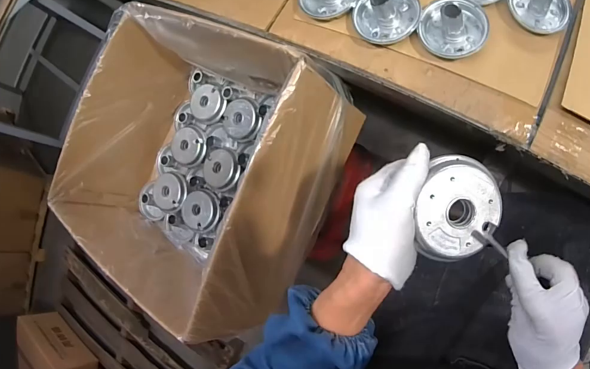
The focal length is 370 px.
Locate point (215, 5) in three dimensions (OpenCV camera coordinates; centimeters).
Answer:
(-14.9, -30.3, 57.7)

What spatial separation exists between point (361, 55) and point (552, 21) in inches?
10.93

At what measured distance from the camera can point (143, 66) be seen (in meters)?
0.696

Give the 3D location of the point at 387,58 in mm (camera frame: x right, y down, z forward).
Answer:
(119, -167, 457)

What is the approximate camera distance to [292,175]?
506mm

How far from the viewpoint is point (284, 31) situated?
51.9 cm

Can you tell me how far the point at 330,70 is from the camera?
1.707 feet

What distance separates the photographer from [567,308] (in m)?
0.228

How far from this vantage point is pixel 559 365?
0.761 ft

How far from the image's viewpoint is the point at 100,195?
0.726 meters

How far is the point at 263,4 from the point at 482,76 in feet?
1.153

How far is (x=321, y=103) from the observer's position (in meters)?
0.489

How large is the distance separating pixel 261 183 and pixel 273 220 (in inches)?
2.72

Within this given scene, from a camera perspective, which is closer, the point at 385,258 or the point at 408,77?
the point at 385,258

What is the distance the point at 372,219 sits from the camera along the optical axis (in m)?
0.277

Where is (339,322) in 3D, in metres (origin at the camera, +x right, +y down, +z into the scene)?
(0.035, 0.121, 0.305)

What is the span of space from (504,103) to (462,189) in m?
0.209

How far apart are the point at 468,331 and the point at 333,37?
41.9 centimetres

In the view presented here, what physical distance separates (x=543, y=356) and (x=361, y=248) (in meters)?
0.186

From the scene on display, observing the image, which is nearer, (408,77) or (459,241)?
(459,241)
